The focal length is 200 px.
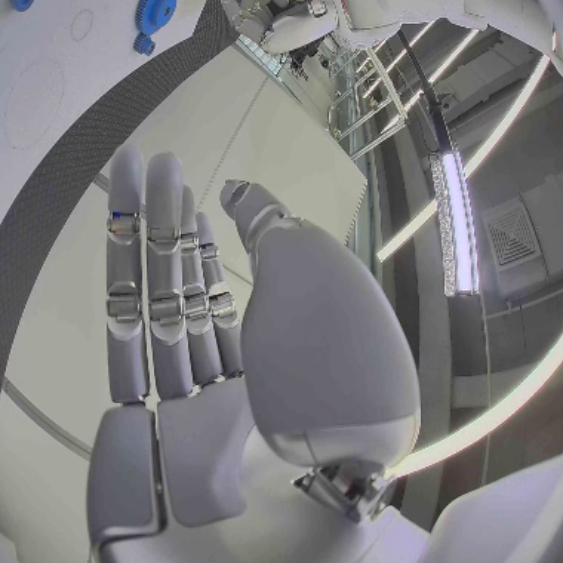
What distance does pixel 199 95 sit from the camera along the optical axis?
2.941ft

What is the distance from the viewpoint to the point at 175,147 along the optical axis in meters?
0.921

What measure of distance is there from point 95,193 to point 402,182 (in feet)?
10.922

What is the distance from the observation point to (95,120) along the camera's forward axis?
0.493 feet

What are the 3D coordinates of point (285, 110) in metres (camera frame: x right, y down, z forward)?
(0.041, -0.861, 1.079)

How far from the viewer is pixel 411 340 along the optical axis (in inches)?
81.37

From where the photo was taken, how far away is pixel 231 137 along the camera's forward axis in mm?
1031

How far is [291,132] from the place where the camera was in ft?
3.700

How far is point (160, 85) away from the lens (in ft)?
0.873

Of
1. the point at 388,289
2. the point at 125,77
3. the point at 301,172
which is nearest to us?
the point at 125,77

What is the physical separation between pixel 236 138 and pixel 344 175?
30.56 inches

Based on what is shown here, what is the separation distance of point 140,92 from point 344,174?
1345 mm

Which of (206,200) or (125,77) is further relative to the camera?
(206,200)

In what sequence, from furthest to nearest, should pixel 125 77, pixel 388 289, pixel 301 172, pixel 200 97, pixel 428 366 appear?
pixel 388 289 > pixel 428 366 > pixel 301 172 > pixel 200 97 > pixel 125 77

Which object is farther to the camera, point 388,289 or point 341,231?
point 388,289

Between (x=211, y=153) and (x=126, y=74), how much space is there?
965mm

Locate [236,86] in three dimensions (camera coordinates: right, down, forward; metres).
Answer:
(-0.254, -0.940, 0.954)

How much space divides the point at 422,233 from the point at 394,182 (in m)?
0.758

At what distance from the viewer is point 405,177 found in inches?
96.33

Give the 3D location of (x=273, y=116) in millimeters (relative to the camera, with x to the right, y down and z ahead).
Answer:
(-35, -818, 1071)

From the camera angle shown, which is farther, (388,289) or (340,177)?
(388,289)

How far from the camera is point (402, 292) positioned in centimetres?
231.9

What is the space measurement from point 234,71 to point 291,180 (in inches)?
26.28
